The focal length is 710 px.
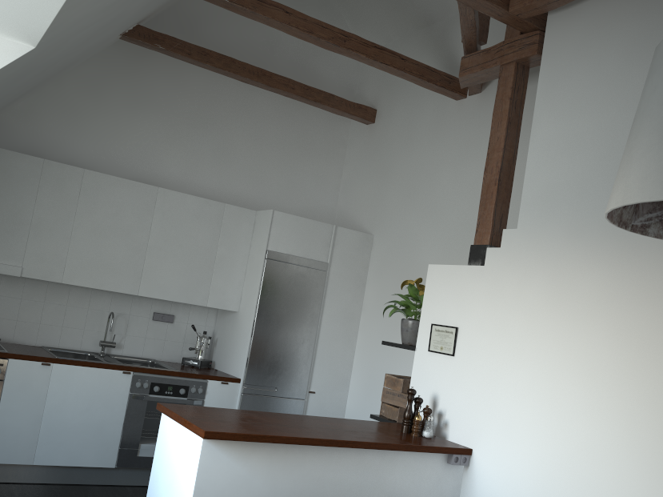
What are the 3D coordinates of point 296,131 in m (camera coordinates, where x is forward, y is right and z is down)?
(7.02, -0.35, -1.15)

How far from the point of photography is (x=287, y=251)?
612 cm

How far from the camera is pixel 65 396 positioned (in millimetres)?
5178

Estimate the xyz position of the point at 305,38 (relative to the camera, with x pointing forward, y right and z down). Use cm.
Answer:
(515, -19, -152)

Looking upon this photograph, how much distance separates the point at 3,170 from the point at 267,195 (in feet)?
7.96

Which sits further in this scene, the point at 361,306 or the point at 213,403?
the point at 361,306

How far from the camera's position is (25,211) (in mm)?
5306

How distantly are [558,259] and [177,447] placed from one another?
2245 mm

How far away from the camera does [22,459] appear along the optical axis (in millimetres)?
5026

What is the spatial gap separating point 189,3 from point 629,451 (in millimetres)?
5209

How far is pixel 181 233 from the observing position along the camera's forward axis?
5.93 metres

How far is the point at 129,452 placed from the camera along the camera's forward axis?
541cm

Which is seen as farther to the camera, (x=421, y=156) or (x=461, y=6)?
(x=421, y=156)

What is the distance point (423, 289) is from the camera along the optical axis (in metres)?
5.12

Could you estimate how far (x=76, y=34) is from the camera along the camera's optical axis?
3.99 meters

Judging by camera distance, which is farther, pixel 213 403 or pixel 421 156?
pixel 421 156

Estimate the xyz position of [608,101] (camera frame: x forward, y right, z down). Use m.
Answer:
(3.79, 1.47, -0.78)

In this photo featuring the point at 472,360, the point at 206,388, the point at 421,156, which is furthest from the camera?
the point at 421,156

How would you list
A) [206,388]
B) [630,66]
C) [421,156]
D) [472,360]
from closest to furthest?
1. [630,66]
2. [472,360]
3. [206,388]
4. [421,156]

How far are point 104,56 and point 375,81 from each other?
2597 mm

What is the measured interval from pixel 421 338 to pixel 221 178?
9.15 feet

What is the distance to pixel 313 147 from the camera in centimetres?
712

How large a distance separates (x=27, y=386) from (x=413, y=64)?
3.74m
